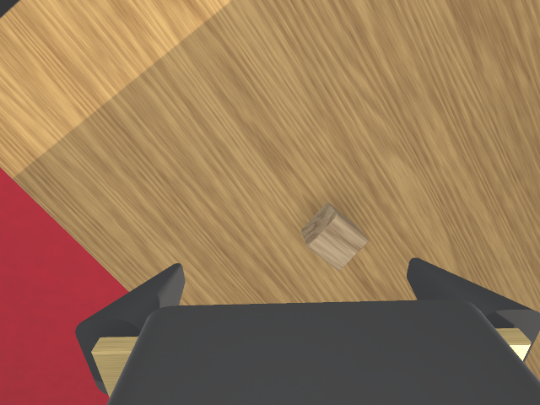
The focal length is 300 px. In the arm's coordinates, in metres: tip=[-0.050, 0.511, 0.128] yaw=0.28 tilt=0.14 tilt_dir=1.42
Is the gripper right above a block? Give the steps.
Block: pixel (333, 236)
Going straight down, the gripper lands at: (269, 173)
Gap right in the picture ≈ 0.062 m
Gap up in the picture ≈ -0.057 m
Picture right, in the arm's axes = (cos(yaw), sin(yaw)) = (cos(0.28), sin(0.28)) = (0.961, 0.276)
Picture up, in the arm's axes = (-sin(yaw), cos(yaw)) = (-0.276, 0.961)
Move = gap right × picture right + gap up × picture up = 0.062 × (0.961, 0.276) + (-0.057) × (-0.276, 0.961) = (0.075, -0.038) m
New position = tip + move = (-0.050, 0.511) + (0.075, -0.038) = (0.025, 0.473) m
Length of the move = √(0.075² + (-0.038)²) = 0.084 m
Lined up (within 0.02 m)? 0.084 ≥ 0.02, so no
